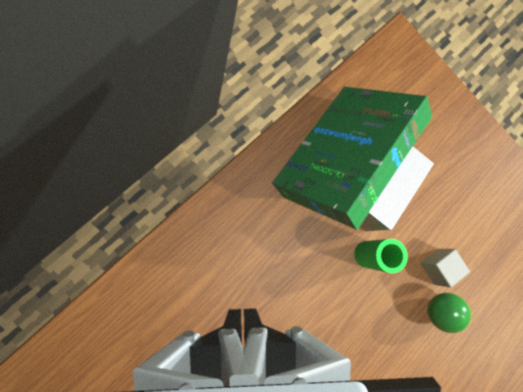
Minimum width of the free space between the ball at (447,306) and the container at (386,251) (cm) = 6.3
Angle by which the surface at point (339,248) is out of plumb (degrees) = 90
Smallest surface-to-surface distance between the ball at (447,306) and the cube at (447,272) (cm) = 0.6
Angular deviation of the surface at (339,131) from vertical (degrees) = 40
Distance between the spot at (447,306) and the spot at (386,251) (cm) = 7.8
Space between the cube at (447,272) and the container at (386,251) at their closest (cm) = 4.7
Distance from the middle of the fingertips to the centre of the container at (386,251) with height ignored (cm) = 16.1
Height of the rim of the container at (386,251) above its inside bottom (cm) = 4.8
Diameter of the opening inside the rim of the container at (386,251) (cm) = 2.3
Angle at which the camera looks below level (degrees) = 77
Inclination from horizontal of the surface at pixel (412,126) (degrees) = 39
